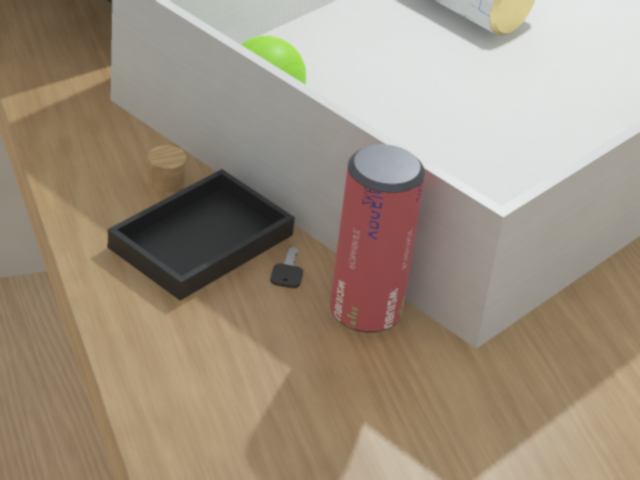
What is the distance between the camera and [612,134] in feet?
4.70

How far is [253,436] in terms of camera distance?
3.674 ft

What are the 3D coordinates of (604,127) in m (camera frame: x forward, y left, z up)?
(1.440, -0.243, 0.096)

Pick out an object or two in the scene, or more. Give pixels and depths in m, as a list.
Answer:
- key (287, 272): 1.250 m
- tray (200, 233): 1.277 m

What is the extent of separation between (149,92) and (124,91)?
3.4 centimetres

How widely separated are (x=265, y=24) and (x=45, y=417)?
71.6 centimetres

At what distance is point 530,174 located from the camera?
137.6 centimetres

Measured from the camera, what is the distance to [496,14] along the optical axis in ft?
4.94

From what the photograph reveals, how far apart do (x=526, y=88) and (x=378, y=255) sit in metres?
0.37

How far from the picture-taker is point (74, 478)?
1.95m

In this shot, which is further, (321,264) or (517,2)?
(517,2)

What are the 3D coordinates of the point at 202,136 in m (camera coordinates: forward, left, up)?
(1.338, 0.093, 0.082)

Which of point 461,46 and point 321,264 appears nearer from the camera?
point 321,264

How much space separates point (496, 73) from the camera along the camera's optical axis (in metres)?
1.49

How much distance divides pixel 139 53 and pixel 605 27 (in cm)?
46.7

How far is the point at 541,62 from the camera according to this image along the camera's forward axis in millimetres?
1512

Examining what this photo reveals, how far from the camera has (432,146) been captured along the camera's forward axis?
1394mm

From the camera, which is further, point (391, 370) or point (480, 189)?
point (480, 189)
